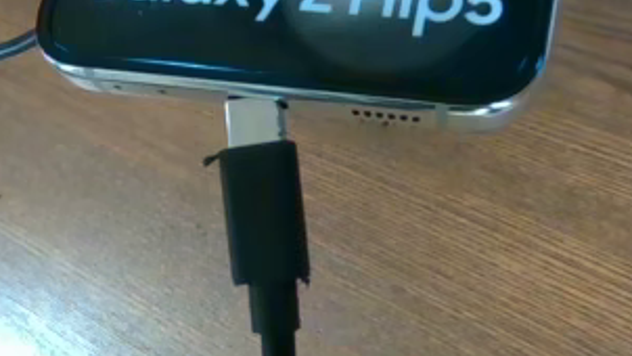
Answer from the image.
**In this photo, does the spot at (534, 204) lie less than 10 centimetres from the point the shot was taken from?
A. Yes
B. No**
B

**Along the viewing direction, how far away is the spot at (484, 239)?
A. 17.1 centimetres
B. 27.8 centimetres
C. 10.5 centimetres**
B

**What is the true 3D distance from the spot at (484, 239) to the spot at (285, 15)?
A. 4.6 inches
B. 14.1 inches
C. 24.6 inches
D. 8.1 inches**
D

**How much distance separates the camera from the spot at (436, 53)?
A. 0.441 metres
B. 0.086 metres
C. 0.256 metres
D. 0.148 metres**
B

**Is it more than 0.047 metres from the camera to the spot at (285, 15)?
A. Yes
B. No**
A

